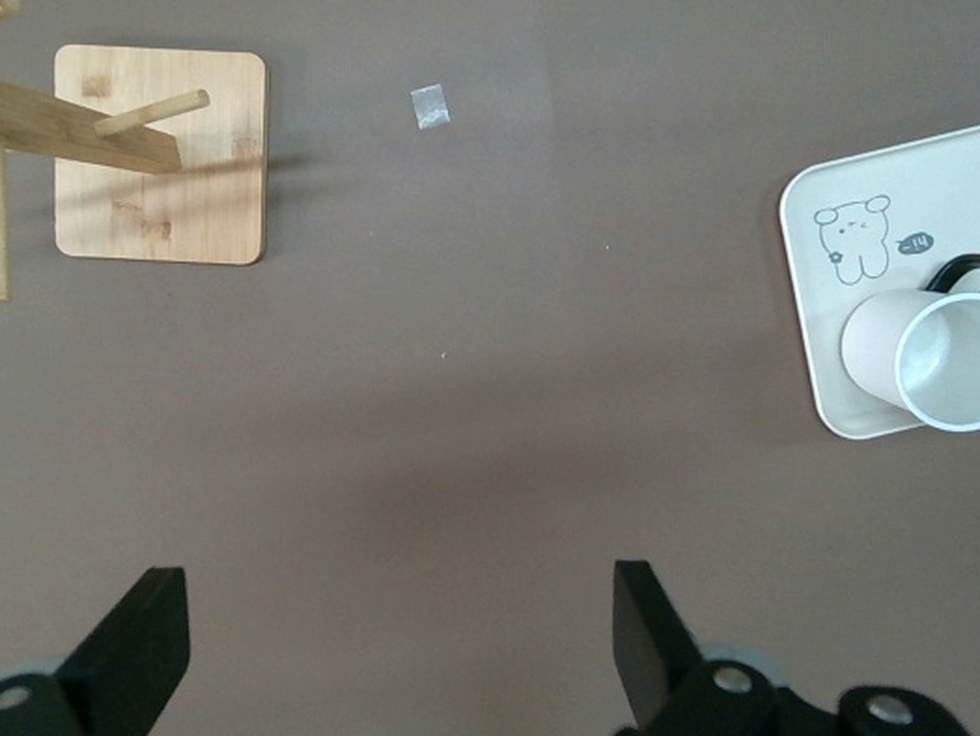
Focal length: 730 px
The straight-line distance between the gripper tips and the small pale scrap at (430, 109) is 44.2 centimeters.
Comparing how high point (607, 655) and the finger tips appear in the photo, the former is lower.
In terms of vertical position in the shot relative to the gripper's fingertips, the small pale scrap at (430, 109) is further up.
